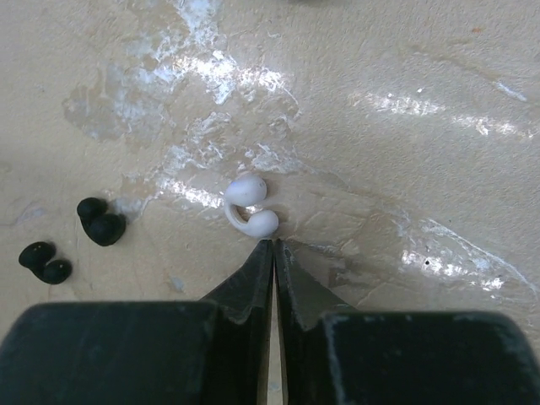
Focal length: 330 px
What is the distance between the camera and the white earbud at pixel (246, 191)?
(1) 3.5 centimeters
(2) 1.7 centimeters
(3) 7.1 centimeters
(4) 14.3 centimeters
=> (4)
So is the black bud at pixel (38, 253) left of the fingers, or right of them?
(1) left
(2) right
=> (1)
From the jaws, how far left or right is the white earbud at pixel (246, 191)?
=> 1.2 centimeters to the left
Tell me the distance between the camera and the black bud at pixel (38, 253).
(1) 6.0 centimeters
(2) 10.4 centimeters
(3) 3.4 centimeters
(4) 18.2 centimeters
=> (4)
